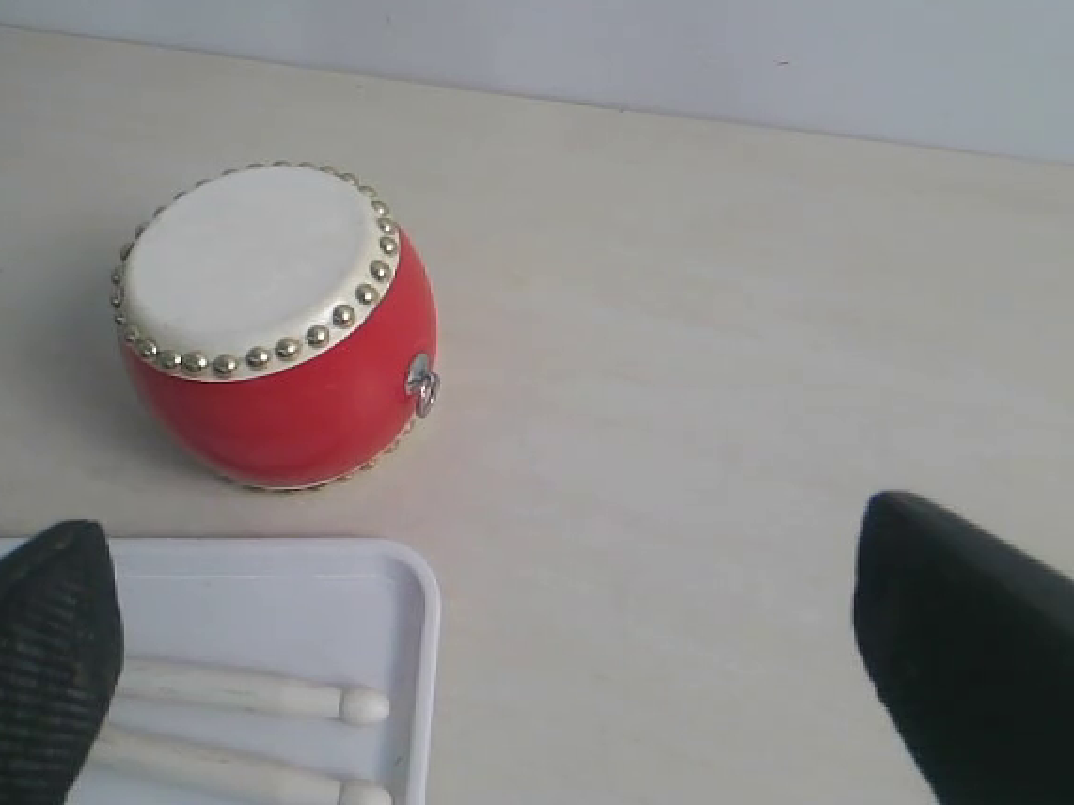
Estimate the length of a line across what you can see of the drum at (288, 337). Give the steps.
Physical size ≈ 14.8 cm
Opposite edges: (190, 190), (372, 462)
Apparent size = √((372 - 190)² + (462 - 190)²) = 327 px
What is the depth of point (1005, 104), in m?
0.506
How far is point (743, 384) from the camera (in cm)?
44.6
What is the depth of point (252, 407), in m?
0.370
